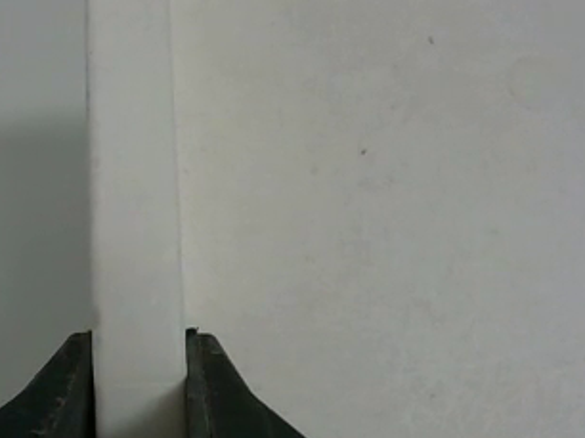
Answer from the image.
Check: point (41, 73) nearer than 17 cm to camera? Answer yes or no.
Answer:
No.
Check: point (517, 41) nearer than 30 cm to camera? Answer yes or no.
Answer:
Yes.
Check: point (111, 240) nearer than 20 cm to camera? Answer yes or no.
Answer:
Yes.
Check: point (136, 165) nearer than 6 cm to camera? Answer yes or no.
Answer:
No.
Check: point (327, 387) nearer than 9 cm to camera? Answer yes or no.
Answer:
No.
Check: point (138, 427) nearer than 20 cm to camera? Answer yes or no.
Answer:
Yes.
